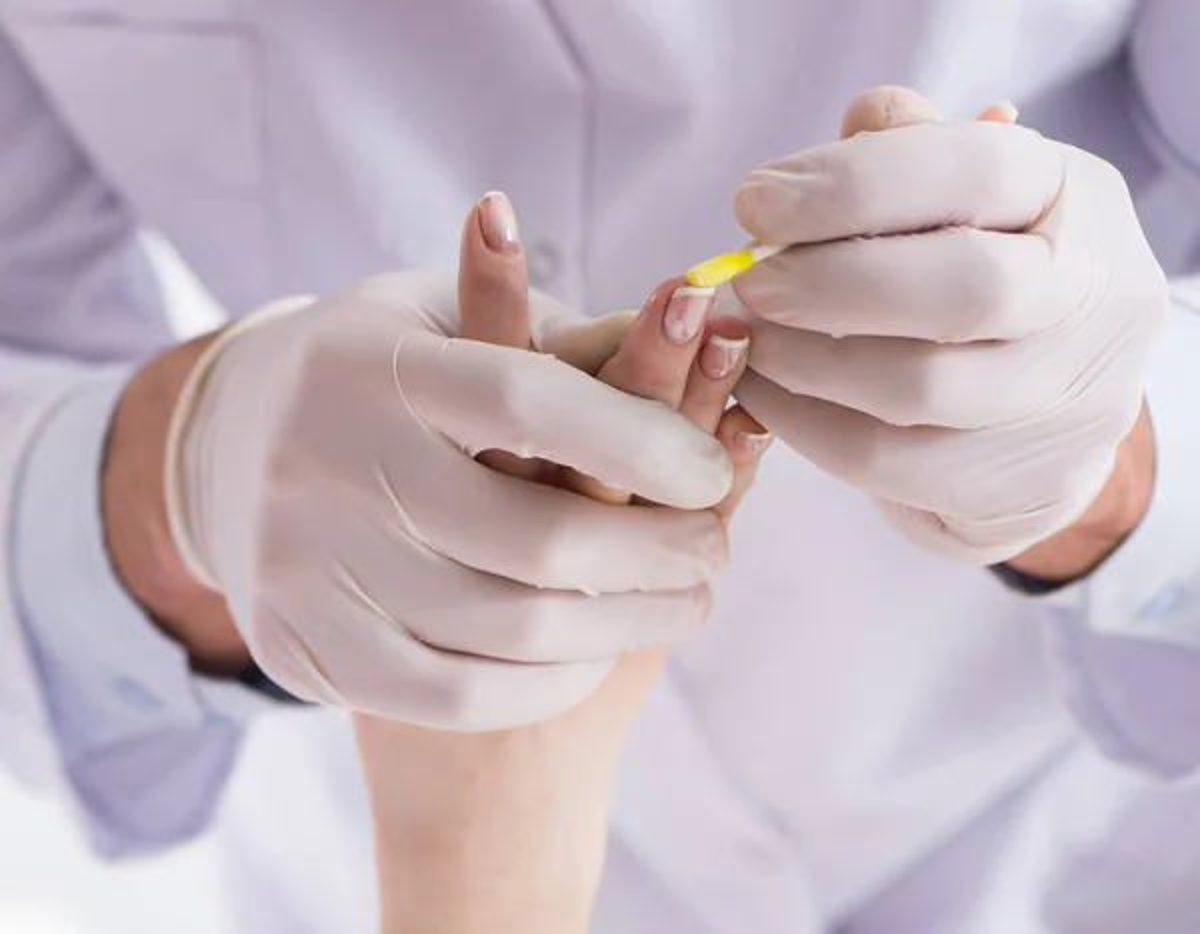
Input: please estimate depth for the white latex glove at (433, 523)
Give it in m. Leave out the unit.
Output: 0.516
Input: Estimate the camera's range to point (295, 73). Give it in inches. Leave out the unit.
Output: 25.4
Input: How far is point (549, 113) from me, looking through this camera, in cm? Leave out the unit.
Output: 63.0
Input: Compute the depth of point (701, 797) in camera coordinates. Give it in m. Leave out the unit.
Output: 0.732
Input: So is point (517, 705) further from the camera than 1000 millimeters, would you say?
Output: no
